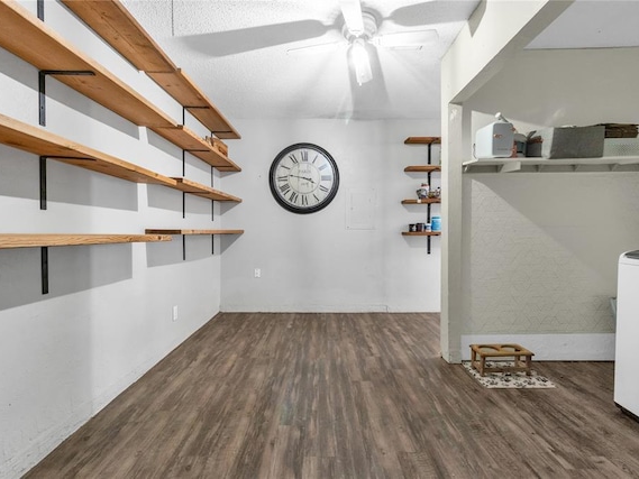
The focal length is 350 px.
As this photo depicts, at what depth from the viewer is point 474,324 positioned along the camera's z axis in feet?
9.62

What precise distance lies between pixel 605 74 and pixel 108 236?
3712mm

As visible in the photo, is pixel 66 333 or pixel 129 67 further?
pixel 129 67

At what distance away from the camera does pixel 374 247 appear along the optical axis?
4467mm

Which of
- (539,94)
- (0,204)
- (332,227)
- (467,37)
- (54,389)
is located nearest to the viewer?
(0,204)

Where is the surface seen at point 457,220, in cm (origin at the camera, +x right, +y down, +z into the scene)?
(111, -15, 285)

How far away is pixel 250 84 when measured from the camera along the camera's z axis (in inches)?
133

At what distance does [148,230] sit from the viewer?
2.55 meters

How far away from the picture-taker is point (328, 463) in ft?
5.28

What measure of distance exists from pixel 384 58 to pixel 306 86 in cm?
85

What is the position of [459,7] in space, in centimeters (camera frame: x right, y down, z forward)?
(89, -147, 225)

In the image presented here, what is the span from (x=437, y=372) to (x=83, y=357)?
2308 mm

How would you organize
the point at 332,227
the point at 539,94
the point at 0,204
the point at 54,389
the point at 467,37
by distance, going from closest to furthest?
the point at 0,204 < the point at 54,389 < the point at 467,37 < the point at 539,94 < the point at 332,227

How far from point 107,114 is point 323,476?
2.25 meters

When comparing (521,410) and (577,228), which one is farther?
(577,228)

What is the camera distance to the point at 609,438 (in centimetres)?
182

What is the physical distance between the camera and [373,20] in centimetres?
235

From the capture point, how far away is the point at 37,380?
5.24 feet

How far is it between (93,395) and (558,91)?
12.8ft

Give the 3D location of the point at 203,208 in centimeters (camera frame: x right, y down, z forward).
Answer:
(-128, -35, 390)

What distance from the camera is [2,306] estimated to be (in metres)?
1.41

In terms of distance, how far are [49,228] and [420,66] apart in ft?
9.55

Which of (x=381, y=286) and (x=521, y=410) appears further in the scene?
(x=381, y=286)
